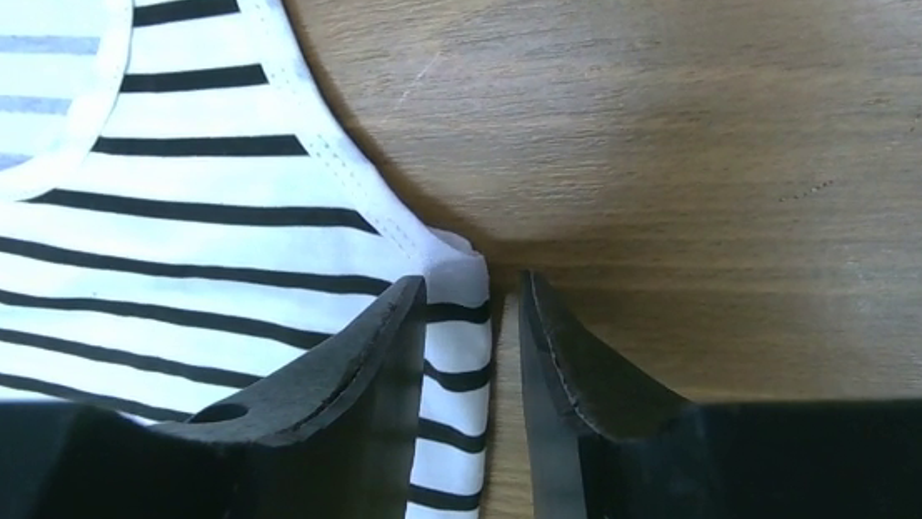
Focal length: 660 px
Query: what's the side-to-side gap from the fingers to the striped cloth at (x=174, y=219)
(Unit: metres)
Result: 0.085 metres to the left.
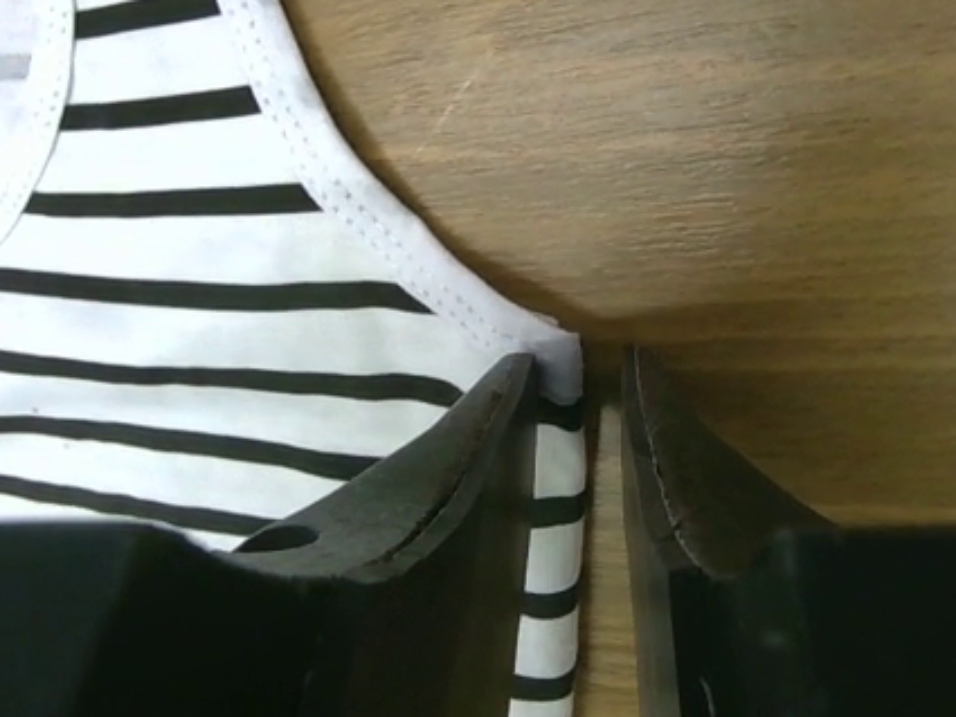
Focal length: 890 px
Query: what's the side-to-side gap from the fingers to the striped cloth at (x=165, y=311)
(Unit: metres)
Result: 0.082 metres to the left.
